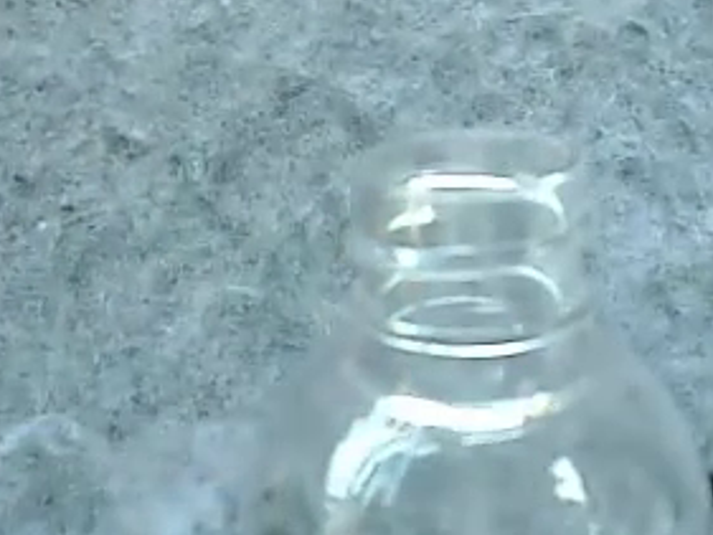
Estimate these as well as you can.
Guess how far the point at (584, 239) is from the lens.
20.4 cm.
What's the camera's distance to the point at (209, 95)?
22.7 cm.
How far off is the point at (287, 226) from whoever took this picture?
20.8 cm.
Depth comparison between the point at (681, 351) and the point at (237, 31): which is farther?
The point at (237, 31).
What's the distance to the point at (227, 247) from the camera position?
20.6 cm.
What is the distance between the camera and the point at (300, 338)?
19.5 cm.
